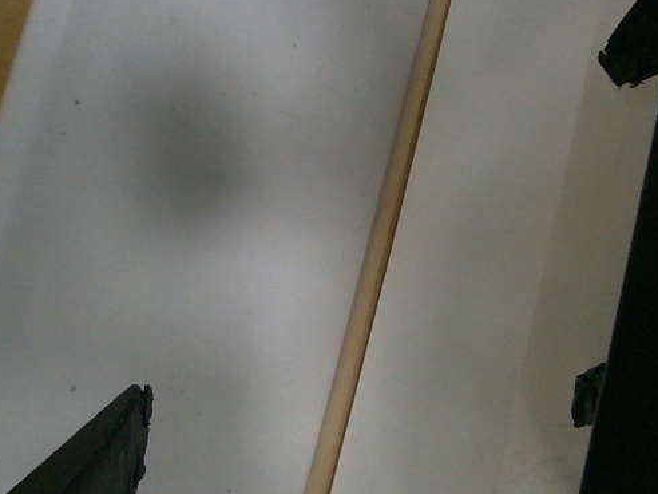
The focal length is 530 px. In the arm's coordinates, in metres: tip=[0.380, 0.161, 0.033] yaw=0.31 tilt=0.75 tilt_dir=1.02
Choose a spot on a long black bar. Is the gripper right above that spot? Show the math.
Long black bar: at (655, 328)
Where the gripper would land: (129, 304)
Error right in the image ~ 0.021 m
Error up in the image ~ 0.016 m (measured parallel to the ground, though from here the point appears below the landing spot)
Image right, in the arm's axes = (cos(yaw), sin(yaw)) = (cos(0.31), sin(0.31)) = (0.952, 0.305)
Image up, in the arm's axes = (-sin(yaw), cos(yaw)) = (-0.305, 0.952)
Move = error right * image right + error up * image up = 0.021 * (0.952, 0.305) + 0.016 * (-0.305, 0.952) = (0.015, 0.022) m
Target = tip + move = (0.380, 0.161) + (0.015, 0.022) = (0.395, 0.183) m
Distance to move = sqrt(0.015**2 + 0.022**2) = 0.027 m
Lined up (within 0.02 m)? 0.027 >= 0.02, so no
